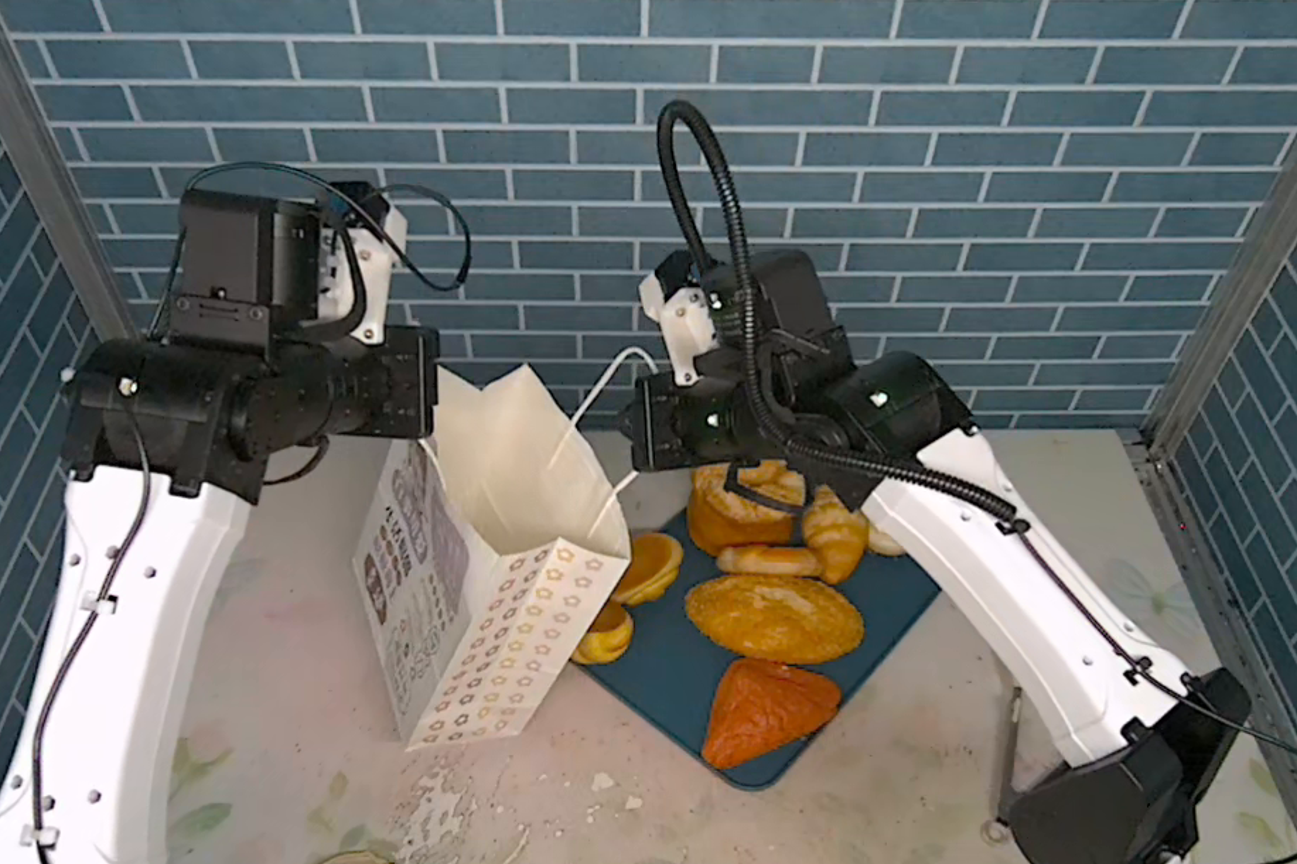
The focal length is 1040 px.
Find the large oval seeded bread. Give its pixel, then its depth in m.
(731, 613), 1.018 m
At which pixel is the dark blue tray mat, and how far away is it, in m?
(726, 666), 1.016 m
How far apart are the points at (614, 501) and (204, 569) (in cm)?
39.3
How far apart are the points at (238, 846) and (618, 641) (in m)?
0.385
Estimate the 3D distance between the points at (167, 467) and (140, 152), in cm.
71.2
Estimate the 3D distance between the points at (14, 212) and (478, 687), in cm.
64.0
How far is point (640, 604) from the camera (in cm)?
105.4
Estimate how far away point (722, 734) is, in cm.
95.1
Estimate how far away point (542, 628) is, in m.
0.836
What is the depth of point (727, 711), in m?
0.969
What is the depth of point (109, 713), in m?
0.432
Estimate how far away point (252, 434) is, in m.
0.475
